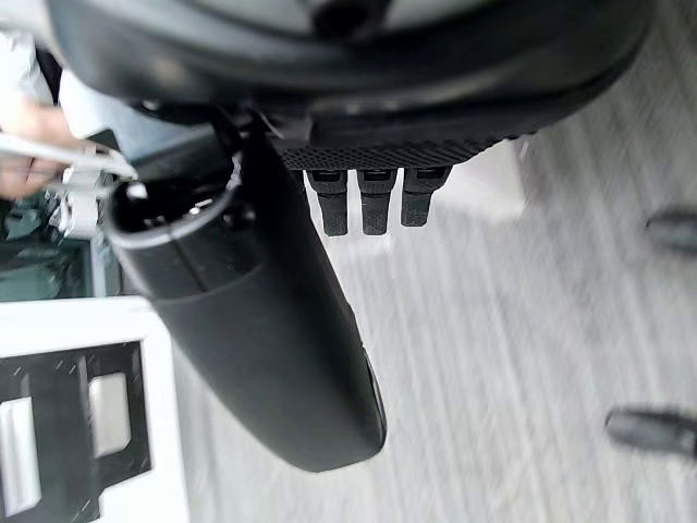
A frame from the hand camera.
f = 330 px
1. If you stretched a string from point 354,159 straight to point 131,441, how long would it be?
about 1.707 m
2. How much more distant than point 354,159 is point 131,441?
about 1.243 m
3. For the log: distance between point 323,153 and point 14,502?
about 1.356 m
